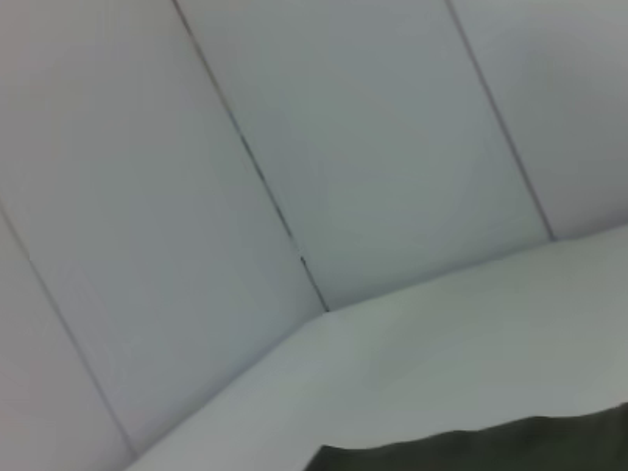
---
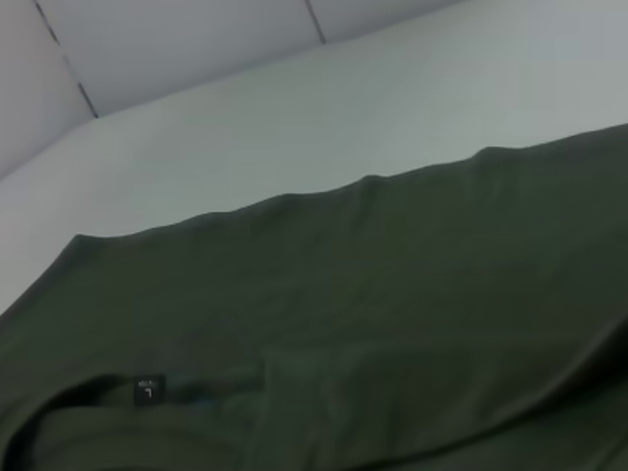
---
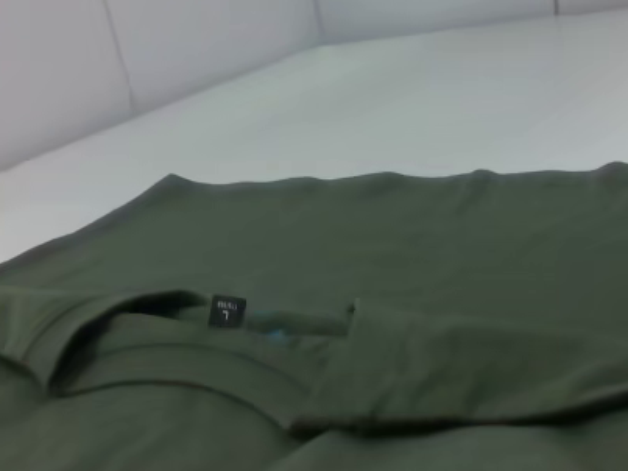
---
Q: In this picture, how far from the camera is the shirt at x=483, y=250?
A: ~18.8 inches
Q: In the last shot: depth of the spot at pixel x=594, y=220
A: ~19.0 inches
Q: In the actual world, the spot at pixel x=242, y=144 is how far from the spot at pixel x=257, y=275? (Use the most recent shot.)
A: ~15.6 inches
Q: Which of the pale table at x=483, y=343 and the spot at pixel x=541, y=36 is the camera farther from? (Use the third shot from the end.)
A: the spot at pixel x=541, y=36
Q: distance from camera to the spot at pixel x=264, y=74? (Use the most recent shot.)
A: ~52.2 inches
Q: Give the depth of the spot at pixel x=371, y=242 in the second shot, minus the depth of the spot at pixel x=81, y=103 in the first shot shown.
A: -25.2 inches
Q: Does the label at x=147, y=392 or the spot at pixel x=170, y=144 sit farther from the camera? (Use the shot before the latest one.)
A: the spot at pixel x=170, y=144
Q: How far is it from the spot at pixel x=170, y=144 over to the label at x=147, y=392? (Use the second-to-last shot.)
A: ~21.6 inches
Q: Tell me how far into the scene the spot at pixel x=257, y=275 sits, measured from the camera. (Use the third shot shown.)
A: ~20.3 inches
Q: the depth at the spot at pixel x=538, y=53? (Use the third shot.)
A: ~39.7 inches
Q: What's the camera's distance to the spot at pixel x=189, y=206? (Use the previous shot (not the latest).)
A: ~30.0 inches
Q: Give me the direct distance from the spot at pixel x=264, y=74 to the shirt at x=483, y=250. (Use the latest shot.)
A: ~35.2 inches
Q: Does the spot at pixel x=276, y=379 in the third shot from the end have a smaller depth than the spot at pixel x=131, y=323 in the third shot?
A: no
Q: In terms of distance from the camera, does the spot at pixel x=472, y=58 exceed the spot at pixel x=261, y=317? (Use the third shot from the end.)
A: no
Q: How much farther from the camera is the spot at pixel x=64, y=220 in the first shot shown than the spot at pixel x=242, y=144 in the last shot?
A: 8.9 inches
